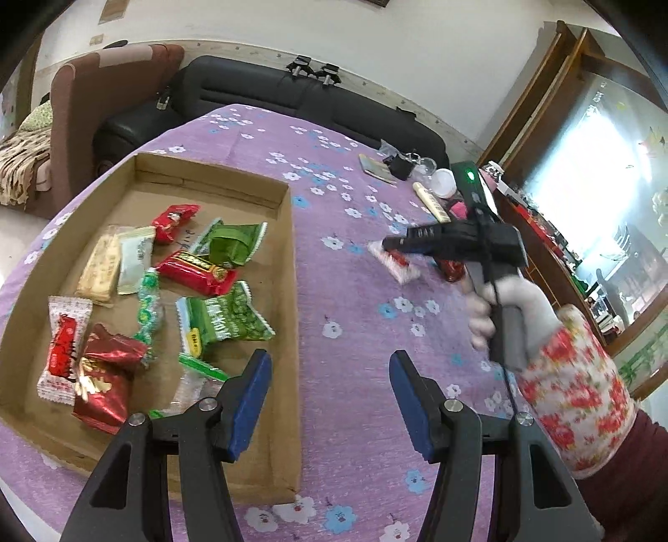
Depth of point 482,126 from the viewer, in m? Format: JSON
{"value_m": 1.437}
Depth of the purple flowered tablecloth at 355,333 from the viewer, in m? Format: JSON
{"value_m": 0.233}
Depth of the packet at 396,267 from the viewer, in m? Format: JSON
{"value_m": 0.315}
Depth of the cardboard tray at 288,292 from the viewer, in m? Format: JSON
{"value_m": 0.191}
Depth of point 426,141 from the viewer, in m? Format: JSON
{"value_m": 1.409}
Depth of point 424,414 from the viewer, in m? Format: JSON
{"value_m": 0.073}
